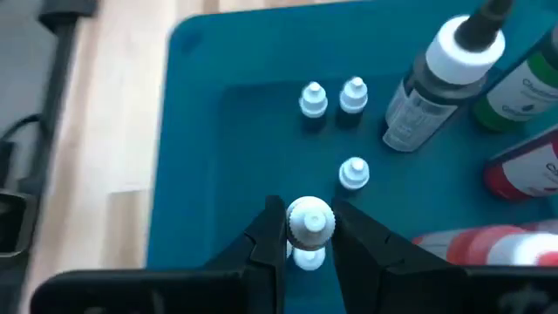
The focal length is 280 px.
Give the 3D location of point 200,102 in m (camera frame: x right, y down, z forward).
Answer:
(-0.055, -0.039, 0.195)

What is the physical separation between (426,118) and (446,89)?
21mm

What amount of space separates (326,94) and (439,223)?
0.402 ft

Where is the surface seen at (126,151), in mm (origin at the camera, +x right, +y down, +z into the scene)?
(-123, -7, 228)

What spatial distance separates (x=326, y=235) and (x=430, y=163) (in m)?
0.15

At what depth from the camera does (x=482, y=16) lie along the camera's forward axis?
111 mm

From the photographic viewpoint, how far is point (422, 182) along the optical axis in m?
0.20

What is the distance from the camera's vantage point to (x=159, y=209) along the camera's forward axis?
0.474 ft

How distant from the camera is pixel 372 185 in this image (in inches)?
7.90

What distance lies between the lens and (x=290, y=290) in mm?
183

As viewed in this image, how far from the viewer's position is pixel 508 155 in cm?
16.6

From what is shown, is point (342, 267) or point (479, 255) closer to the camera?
point (342, 267)

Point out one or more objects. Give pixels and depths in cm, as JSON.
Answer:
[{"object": "teal tray", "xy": [187, 131], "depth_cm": 17.6}, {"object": "small white cap", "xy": [309, 220], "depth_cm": 8.8}]

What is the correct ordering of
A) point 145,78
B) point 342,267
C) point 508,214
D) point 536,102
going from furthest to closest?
1. point 145,78
2. point 508,214
3. point 536,102
4. point 342,267

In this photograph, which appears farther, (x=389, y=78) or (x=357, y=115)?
(x=389, y=78)

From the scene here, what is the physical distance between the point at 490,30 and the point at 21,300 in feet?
1.04

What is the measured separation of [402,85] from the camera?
159mm

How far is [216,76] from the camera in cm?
20.9
